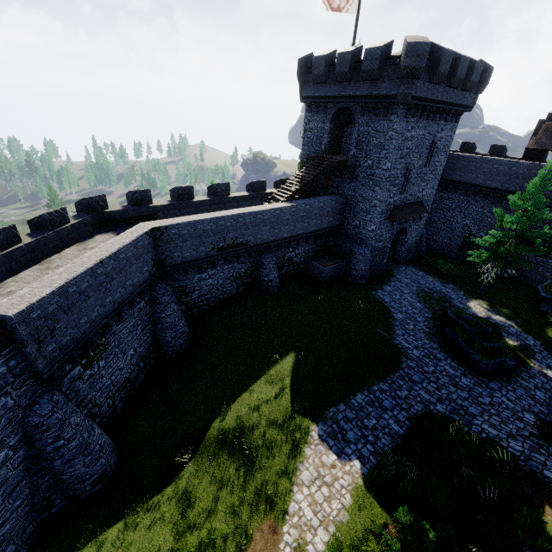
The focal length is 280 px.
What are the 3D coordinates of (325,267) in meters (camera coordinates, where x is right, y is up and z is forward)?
(4.32, 0.71, 24.02)

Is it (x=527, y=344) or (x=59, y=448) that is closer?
(x=59, y=448)

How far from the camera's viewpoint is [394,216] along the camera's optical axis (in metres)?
23.8

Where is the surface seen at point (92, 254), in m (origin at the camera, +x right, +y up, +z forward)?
(-8.12, 0.97, 12.23)

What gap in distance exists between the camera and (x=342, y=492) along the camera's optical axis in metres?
10.5

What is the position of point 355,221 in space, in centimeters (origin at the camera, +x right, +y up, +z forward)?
(706, 485, 2444)

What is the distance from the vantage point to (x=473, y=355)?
16.0m

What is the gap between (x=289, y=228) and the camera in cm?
2188

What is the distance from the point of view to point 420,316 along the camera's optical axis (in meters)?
20.8

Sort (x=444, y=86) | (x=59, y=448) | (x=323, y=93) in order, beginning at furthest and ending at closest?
(x=323, y=93), (x=444, y=86), (x=59, y=448)

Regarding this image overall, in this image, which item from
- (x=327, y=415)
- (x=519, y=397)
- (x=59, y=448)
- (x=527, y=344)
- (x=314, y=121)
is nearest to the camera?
(x=59, y=448)

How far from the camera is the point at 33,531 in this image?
1073 centimetres

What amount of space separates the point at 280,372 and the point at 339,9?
25.3m

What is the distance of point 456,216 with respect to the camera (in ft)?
100

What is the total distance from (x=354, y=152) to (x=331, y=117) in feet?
12.9

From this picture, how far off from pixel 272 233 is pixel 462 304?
1660 centimetres

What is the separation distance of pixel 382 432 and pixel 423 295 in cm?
1442

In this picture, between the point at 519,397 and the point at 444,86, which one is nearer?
the point at 519,397

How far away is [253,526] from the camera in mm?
10172

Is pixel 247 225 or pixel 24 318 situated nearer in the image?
pixel 24 318

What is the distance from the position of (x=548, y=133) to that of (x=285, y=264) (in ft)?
83.7

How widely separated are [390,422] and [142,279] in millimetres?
14560

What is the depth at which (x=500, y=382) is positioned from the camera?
49.7 ft
